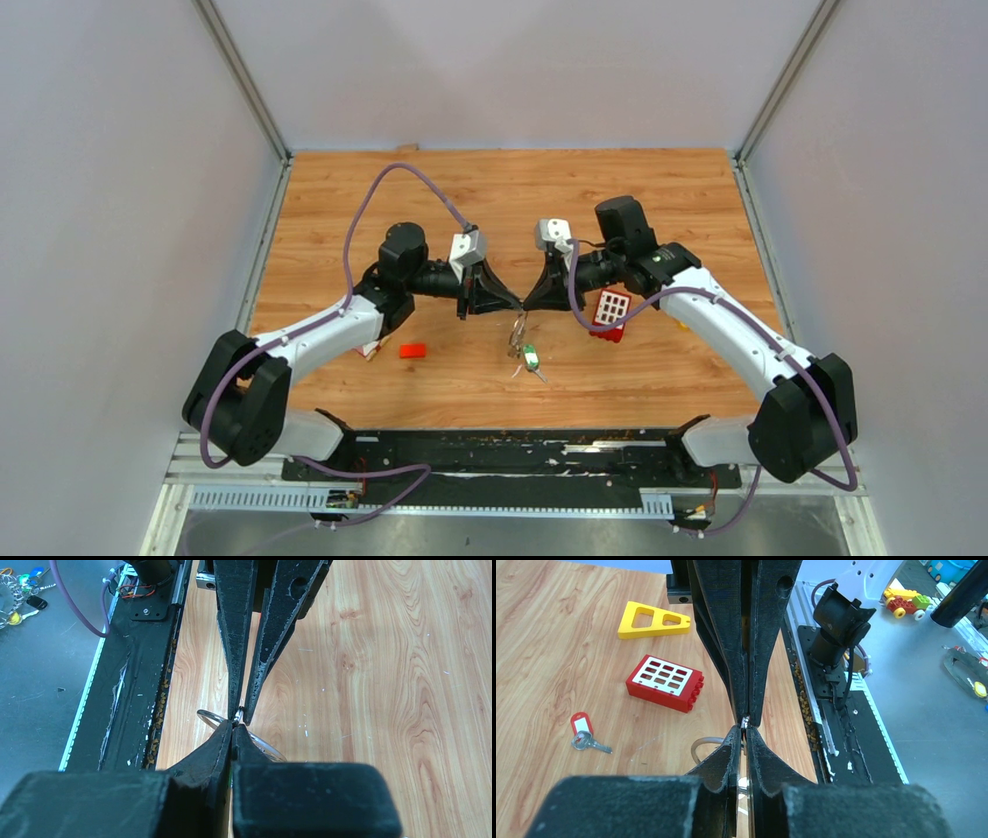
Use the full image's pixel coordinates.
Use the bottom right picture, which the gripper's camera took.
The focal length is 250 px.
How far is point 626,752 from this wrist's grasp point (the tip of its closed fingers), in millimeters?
250

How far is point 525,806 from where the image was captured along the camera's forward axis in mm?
280

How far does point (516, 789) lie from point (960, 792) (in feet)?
2.018

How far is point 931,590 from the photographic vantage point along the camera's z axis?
9.488 ft

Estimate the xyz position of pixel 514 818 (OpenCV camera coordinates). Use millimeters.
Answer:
(-254, 128, 272)

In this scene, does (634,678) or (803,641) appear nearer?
(634,678)

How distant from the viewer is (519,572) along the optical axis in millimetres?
509

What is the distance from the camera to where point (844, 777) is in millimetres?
373

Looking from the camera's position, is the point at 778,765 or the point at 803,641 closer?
the point at 778,765

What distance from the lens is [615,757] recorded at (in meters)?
0.329

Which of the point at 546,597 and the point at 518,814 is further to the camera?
the point at 546,597

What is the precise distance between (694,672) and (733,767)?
322 millimetres

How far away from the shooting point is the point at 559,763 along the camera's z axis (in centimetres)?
31.1

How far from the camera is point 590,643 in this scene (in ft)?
1.427

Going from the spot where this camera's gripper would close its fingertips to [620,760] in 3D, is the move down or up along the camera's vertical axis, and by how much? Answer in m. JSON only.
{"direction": "down", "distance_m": 0.060}

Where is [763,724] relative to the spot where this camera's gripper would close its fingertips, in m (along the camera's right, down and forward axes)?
(0.030, 0.019, 0.252)

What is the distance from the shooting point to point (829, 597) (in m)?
0.404

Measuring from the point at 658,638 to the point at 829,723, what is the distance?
1.135 feet

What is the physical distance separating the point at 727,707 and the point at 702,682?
5.8 centimetres

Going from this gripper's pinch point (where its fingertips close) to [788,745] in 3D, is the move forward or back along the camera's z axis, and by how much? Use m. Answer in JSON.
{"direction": "forward", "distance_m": 0.237}

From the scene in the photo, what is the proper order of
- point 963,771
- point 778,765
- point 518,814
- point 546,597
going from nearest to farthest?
point 778,765 → point 518,814 → point 963,771 → point 546,597

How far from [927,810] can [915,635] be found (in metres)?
0.761

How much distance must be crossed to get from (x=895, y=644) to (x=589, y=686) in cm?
65.1

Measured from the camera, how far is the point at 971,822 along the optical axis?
0.365 metres

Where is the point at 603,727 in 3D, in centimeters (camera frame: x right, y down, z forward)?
(-20.1, 3.7, 34.9)

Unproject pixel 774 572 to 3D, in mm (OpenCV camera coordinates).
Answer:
(12, -56, 107)

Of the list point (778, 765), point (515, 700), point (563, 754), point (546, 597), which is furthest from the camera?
point (546, 597)
